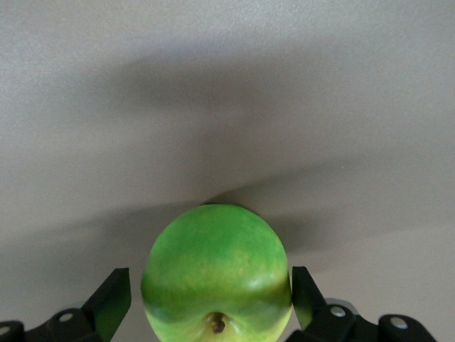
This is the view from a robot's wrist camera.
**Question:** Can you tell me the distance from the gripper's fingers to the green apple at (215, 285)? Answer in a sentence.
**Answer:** The distance from the fingertips to the green apple at (215, 285) is 42 millimeters.

